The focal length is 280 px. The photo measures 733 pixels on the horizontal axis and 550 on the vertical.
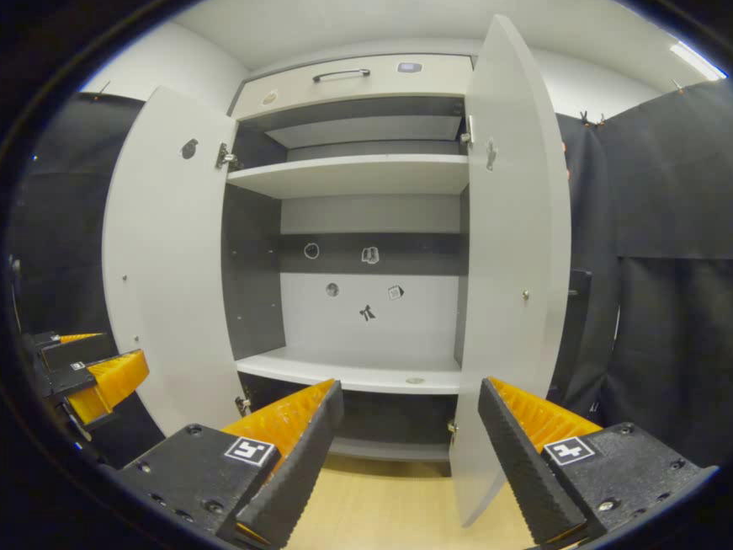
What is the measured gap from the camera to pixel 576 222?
32.00 inches

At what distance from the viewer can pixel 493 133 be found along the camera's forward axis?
23.9 centimetres

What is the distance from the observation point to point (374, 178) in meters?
0.538

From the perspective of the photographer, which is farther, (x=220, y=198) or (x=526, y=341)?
(x=220, y=198)

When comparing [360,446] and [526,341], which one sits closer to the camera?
[526,341]

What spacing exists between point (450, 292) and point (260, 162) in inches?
25.52

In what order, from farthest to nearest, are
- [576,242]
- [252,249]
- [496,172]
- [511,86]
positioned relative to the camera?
[576,242], [252,249], [496,172], [511,86]

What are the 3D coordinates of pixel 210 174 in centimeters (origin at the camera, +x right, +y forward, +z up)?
(-32.2, 44.7, 22.5)

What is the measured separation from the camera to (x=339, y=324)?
31.38 inches

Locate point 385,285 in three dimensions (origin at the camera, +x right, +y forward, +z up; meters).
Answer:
(0.054, 0.764, -0.035)

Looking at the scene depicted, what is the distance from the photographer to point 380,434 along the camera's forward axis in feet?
1.823

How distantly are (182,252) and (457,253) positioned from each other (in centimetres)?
65.9

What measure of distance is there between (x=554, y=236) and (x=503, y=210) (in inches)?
4.17

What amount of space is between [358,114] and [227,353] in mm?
646

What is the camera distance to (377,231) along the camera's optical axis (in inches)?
29.56

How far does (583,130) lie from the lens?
0.764m

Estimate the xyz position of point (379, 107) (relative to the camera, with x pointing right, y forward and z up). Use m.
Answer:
(0.012, 0.455, 0.387)

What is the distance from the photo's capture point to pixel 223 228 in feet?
1.716

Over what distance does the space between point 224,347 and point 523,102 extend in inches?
25.68

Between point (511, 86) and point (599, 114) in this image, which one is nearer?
point (511, 86)

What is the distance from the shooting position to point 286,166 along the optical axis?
0.441 metres

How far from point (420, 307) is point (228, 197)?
592mm

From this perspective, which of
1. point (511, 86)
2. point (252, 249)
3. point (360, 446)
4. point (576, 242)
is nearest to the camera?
point (511, 86)
